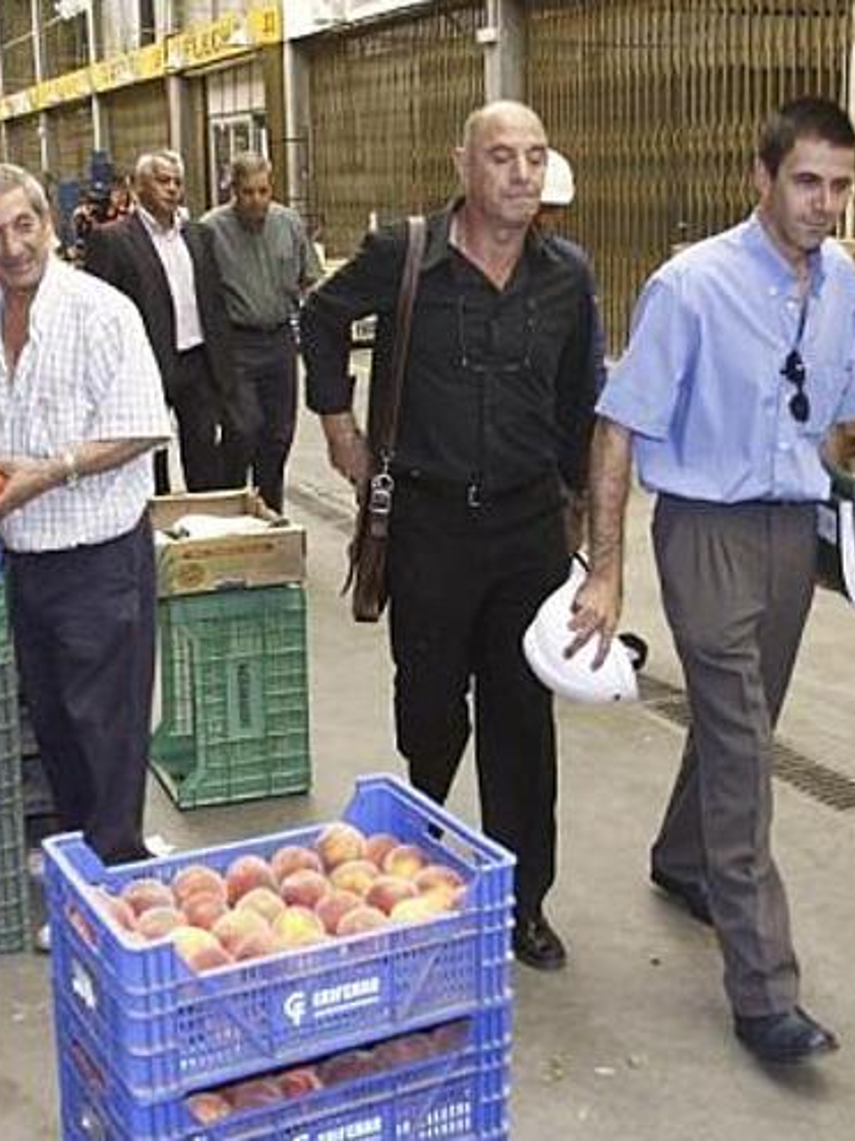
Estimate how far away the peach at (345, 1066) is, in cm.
203.7
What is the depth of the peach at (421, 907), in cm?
207.2
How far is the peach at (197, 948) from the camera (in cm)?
199.4
